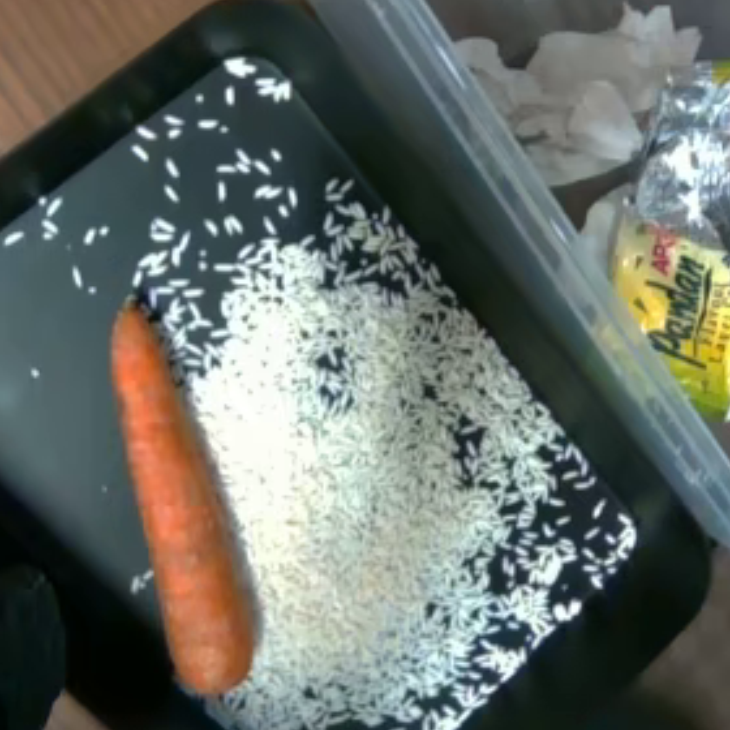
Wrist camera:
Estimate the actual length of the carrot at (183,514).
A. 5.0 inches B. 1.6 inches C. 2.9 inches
A
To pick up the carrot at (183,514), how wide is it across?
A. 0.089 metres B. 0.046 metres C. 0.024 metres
C
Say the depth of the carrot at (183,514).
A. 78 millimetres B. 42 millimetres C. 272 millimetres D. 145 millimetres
C
